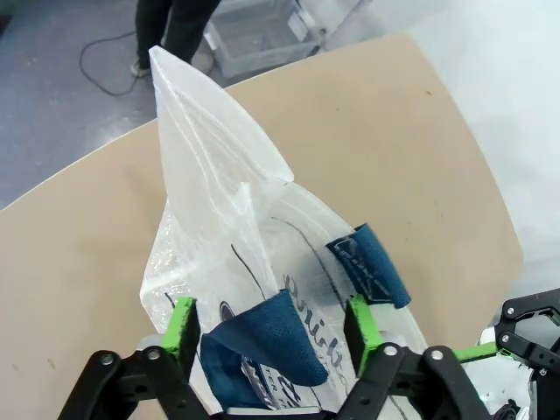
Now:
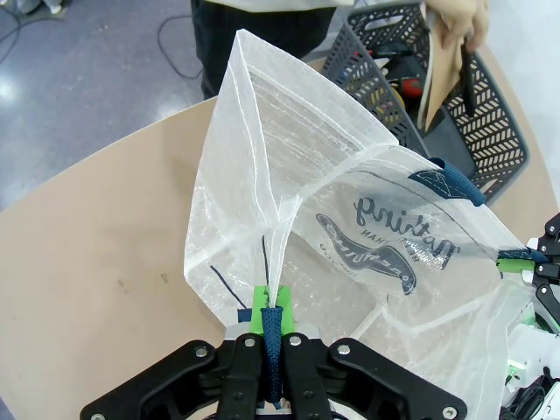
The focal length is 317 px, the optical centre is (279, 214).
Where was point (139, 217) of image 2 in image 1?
[20, 301]
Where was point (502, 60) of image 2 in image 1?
[445, 63]
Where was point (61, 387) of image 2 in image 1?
out of view
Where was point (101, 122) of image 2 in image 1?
[30, 162]
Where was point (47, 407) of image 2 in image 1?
out of view
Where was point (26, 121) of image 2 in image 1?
out of view
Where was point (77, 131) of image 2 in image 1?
[7, 173]
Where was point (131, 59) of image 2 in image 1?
[57, 93]
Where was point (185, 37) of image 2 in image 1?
[110, 65]
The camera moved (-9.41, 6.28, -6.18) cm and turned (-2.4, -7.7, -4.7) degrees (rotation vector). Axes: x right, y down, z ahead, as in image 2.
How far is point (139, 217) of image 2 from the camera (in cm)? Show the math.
Same point in image 1: (20, 301)
Lens distortion: too large to triangulate
Depth ≈ 37.7 cm
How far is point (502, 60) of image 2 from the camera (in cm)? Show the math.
Same point in image 1: (445, 63)
Lens distortion: too large to triangulate
Depth ≈ 100.8 cm
